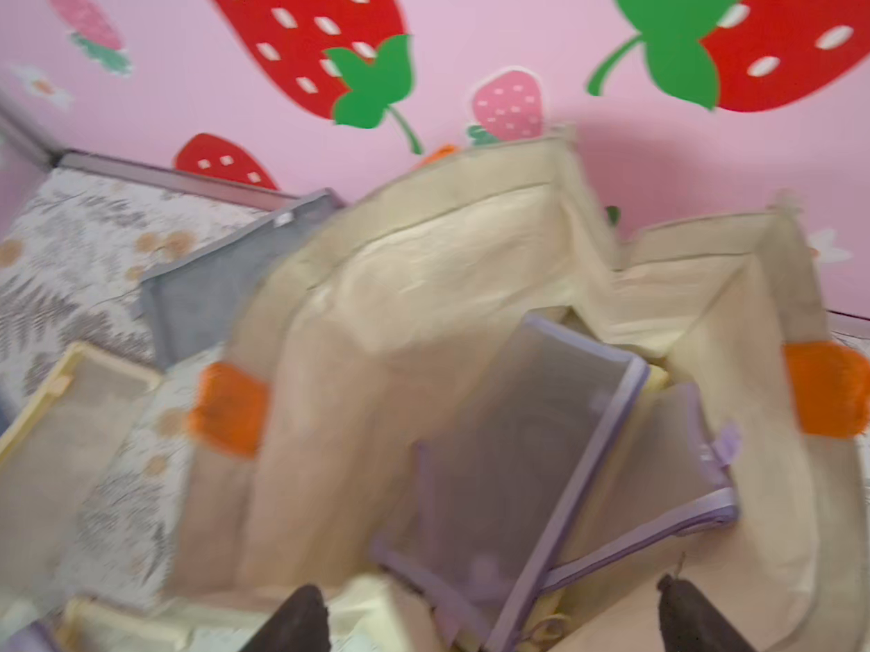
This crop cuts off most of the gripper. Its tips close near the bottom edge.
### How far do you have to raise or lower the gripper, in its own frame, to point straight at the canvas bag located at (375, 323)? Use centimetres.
4.2cm down

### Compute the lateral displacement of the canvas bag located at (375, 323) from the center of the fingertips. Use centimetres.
8.2cm left

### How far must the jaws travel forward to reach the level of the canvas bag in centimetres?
23.4cm

